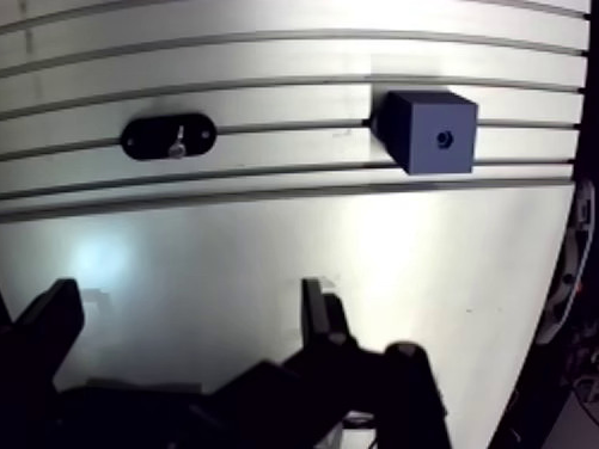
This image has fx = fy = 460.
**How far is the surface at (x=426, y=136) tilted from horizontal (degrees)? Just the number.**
2

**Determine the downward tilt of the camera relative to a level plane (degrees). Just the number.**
65

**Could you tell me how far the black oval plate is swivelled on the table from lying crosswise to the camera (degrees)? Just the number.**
1

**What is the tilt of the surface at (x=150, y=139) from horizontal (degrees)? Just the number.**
5

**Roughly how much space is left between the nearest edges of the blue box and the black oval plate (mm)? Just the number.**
169

